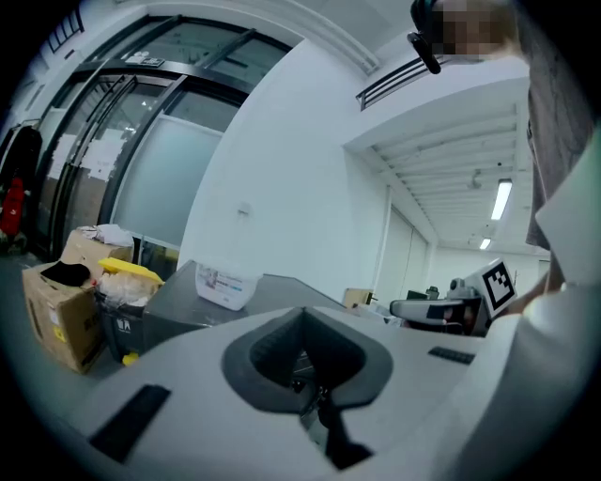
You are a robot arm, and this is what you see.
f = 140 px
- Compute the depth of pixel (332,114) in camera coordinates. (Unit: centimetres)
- 140.1 cm
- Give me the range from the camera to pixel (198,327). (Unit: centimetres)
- 19.4 cm
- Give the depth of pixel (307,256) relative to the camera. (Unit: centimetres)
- 131.8 cm
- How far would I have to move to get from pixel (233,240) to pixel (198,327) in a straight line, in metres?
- 0.889 m
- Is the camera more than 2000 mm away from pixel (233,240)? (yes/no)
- no
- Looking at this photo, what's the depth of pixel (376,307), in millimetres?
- 1729 mm
